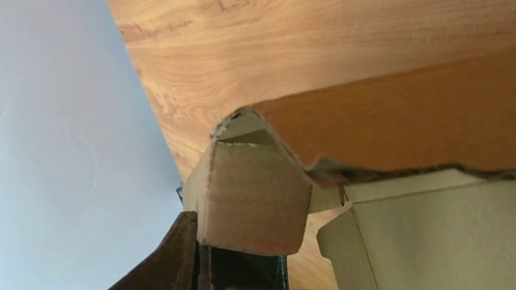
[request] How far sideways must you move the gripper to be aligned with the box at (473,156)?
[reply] 5.0 cm right
